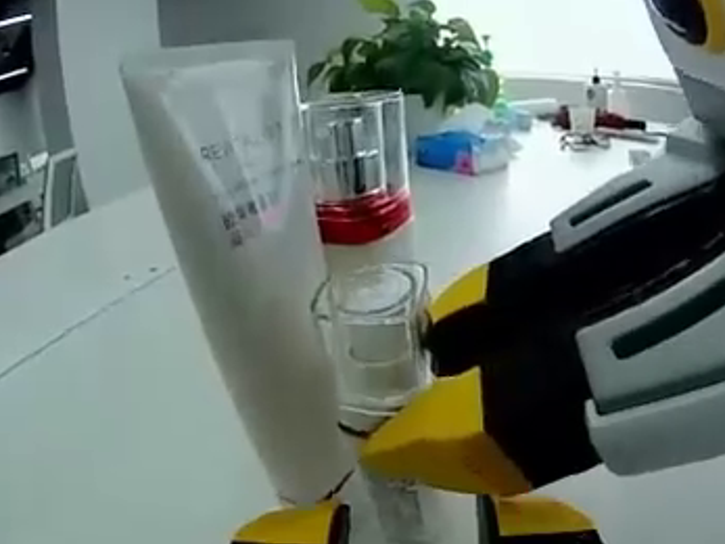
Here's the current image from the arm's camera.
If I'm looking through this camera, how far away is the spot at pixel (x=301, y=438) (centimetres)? About 13.7 cm
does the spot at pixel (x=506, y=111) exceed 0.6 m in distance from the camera Yes
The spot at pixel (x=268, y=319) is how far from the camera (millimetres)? About 119 mm
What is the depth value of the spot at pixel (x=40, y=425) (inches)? About 9.8 in
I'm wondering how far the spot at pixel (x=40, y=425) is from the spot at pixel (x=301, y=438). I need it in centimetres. About 25.4 cm
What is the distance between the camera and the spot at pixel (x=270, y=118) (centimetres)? About 11.8 cm
